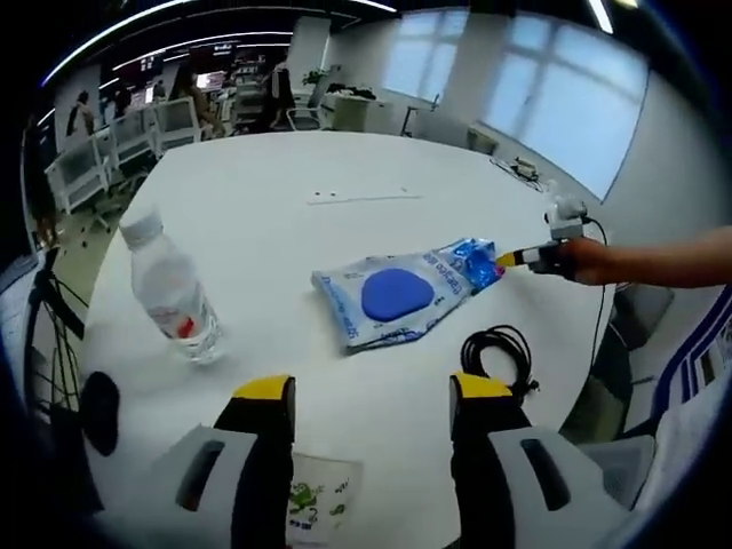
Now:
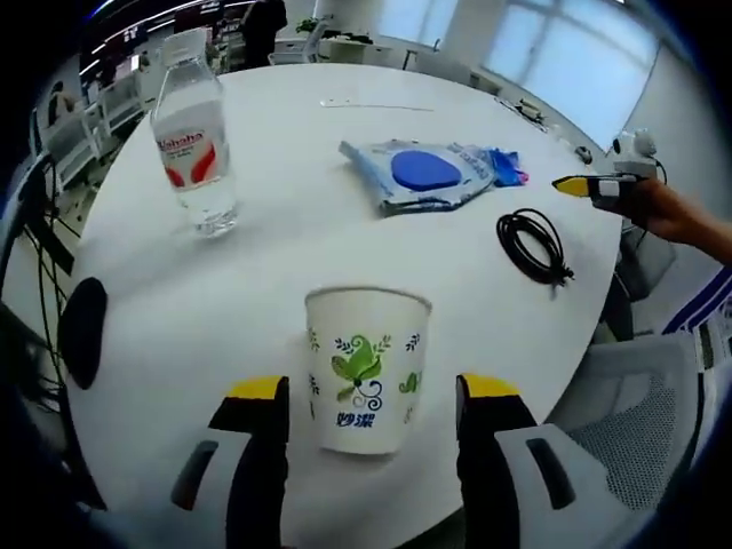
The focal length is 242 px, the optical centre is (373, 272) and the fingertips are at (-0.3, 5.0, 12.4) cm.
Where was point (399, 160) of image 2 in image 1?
[371, 286]
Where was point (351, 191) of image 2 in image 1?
[321, 324]
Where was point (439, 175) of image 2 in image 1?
[410, 299]
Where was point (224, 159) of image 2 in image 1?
[202, 319]
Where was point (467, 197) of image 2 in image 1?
[434, 322]
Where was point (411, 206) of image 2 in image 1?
[374, 344]
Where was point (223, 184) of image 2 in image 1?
[204, 336]
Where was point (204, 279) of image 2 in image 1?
[197, 400]
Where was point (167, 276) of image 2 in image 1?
[167, 389]
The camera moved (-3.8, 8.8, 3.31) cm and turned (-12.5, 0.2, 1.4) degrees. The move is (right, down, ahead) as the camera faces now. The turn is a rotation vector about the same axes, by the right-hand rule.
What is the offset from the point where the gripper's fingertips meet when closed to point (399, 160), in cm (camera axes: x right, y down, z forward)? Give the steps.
In image 1: (371, 286)
Lens distortion: too large to triangulate
Depth by eye ≈ 27.8 cm
Right of the camera ≈ 3.3 cm
Down from the camera ≈ -14.0 cm
From the fingertips = (right, down, depth) − fingertips = (3.3, -14.0, 27.8) − (-0.3, 5.0, 12.4) = (3.6, -19.0, 15.4) cm
Would the fingertips close on that exact spot? no
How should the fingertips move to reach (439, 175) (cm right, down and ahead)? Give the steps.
In image 1: (410, 299)
Lens distortion: too large to triangulate
Depth by eye ≈ 28.1 cm
Right of the camera ≈ 8.4 cm
Down from the camera ≈ -12.3 cm
From the fingertips = (right, down, depth) − fingertips = (8.4, -12.3, 28.1) − (-0.3, 5.0, 12.4) = (8.7, -17.3, 15.7) cm
Would the fingertips close on that exact spot? no
